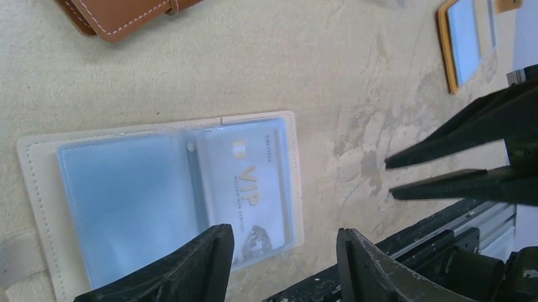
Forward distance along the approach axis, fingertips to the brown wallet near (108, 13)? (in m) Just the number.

0.072

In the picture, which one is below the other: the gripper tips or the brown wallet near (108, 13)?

the gripper tips

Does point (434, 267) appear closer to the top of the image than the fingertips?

no

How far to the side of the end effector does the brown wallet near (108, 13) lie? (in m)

0.078 left

